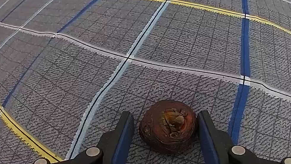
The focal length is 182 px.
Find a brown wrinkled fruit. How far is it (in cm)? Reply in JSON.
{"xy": [169, 131], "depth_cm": 10.5}
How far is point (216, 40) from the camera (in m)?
0.179
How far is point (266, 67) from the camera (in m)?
0.156
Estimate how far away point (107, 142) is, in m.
0.083
